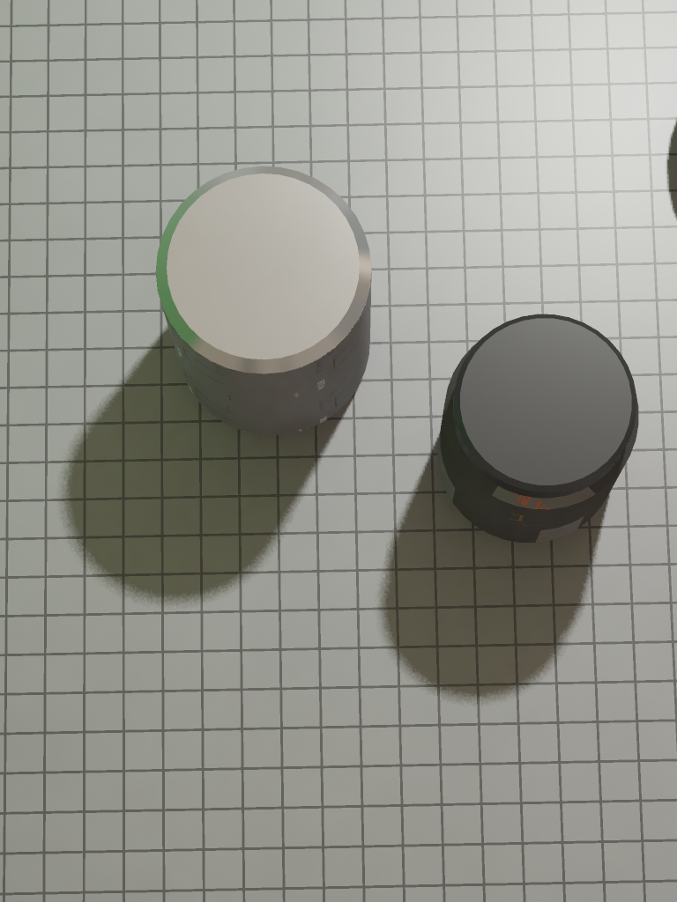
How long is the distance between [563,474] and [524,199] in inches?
6.34

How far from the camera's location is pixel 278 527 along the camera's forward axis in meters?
0.919

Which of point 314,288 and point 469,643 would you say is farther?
point 469,643

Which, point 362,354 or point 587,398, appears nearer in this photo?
point 587,398

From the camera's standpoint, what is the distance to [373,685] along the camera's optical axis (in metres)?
0.907

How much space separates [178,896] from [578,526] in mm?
202

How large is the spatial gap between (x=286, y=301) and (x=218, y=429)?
0.116m

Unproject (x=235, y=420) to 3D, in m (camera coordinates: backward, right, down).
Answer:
(-0.908, -0.039, -0.011)

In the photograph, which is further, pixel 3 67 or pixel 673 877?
pixel 3 67

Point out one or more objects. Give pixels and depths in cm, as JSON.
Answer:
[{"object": "can", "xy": [267, 299], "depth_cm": 82.4}]

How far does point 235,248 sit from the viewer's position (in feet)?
2.714

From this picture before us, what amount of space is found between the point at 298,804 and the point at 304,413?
0.145m

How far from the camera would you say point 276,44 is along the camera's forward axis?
3.144ft

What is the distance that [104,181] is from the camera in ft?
3.108

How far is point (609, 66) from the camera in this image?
0.955m

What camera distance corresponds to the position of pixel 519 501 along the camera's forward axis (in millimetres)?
841

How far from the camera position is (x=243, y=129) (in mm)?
951

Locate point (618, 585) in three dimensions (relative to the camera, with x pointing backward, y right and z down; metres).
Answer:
(-0.914, 0.106, 0.051)
